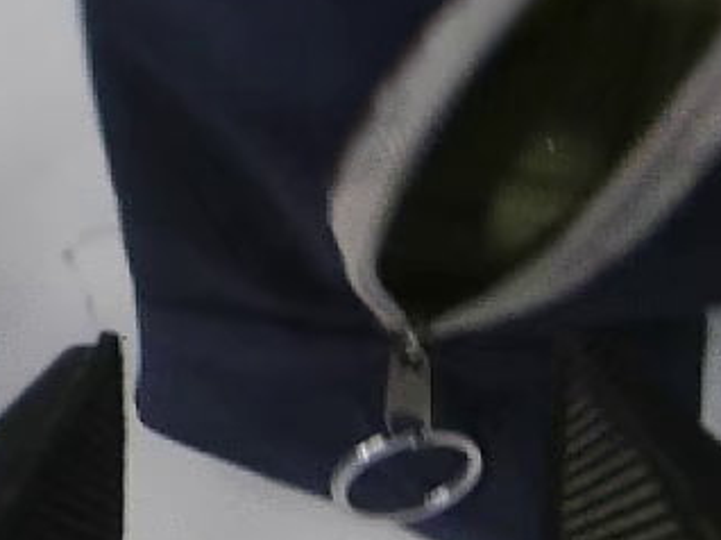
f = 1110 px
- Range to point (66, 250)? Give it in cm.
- Roughly 33.8 cm from the viewpoint.
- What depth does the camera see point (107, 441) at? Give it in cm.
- Estimated at 11.2 cm.
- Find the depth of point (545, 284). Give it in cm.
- I'd estimate 16.1 cm.
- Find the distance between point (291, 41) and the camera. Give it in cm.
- I'd say 14.3 cm.
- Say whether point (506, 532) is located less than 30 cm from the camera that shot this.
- Yes
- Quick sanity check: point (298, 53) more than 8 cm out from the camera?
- Yes
